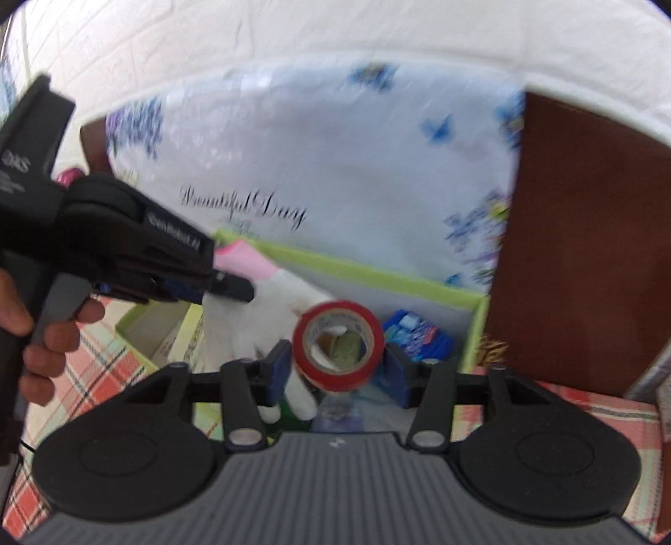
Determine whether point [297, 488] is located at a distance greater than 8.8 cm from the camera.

no

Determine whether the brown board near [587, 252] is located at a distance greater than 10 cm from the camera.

yes

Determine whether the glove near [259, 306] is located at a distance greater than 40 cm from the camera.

no

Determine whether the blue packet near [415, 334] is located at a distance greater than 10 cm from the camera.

yes

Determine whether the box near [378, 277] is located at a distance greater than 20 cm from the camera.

yes

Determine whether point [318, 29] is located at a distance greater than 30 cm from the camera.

no

